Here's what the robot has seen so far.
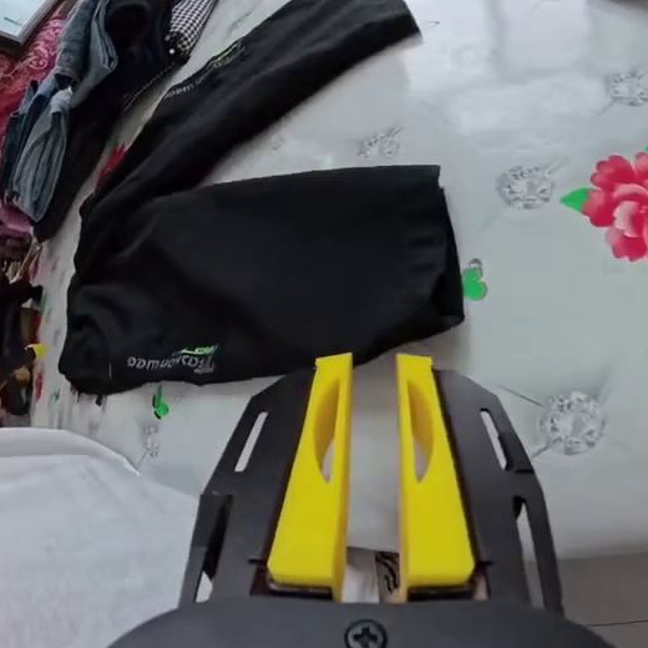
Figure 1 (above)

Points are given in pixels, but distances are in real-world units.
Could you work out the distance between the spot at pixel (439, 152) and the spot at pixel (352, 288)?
Roughly 12.5 cm.
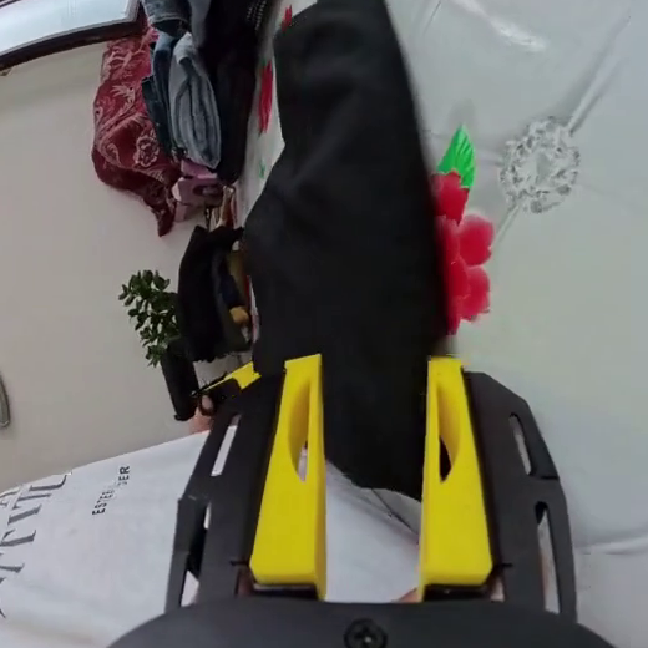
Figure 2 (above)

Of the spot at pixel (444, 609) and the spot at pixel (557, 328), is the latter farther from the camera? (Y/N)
Y
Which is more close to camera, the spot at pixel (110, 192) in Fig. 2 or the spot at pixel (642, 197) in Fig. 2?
The spot at pixel (642, 197) in Fig. 2 is in front.
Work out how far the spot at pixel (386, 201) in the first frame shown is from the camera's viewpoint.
I'd estimate 23.9 cm.
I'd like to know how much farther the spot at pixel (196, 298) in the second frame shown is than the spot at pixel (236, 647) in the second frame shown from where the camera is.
Something like 97.5 cm.
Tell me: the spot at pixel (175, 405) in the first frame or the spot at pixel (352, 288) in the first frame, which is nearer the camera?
The spot at pixel (352, 288) in the first frame is the nearer one.
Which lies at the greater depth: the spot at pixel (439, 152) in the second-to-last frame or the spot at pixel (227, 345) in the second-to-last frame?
It's the spot at pixel (227, 345) in the second-to-last frame.
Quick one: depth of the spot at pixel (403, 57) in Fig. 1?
Looks like 27.8 cm.
